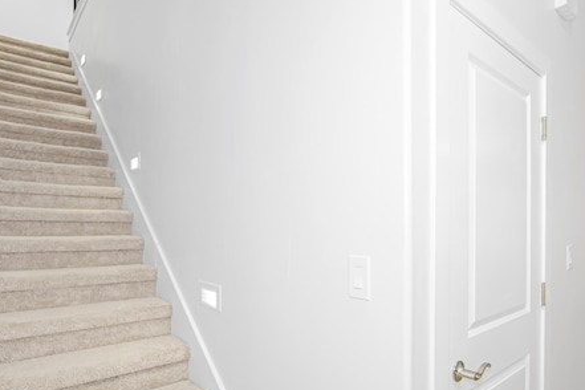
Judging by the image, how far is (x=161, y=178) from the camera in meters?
2.60

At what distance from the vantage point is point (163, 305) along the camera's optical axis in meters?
2.31

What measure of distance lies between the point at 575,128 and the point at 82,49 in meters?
5.08

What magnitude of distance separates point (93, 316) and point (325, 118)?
158 centimetres

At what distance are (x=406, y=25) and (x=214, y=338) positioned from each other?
5.08 feet

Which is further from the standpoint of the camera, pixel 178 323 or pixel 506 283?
pixel 178 323

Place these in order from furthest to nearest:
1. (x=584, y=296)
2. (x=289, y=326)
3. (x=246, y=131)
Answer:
(x=584, y=296) → (x=246, y=131) → (x=289, y=326)

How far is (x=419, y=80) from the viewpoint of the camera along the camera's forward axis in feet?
3.70

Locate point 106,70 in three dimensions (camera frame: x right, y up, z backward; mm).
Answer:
(-1650, 1102, -3949)

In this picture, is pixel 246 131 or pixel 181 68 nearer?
pixel 246 131

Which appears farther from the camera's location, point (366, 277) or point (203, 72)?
point (203, 72)

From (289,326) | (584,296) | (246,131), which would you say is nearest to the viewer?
(289,326)

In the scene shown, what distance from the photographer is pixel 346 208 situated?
1.24m

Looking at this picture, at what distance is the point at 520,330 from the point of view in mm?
1546

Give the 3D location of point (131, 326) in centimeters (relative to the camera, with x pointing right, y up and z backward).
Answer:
(-84, -71, -220)

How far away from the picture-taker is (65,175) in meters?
3.23

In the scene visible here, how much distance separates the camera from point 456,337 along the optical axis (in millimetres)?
1217

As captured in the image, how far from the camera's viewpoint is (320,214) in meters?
1.34

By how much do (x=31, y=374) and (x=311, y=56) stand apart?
169 cm

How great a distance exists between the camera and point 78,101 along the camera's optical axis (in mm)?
4546

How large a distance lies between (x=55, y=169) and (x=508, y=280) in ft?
10.1

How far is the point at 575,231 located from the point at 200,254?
1.96 metres

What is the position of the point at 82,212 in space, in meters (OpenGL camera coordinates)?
(-1.36, -0.13, -2.82)
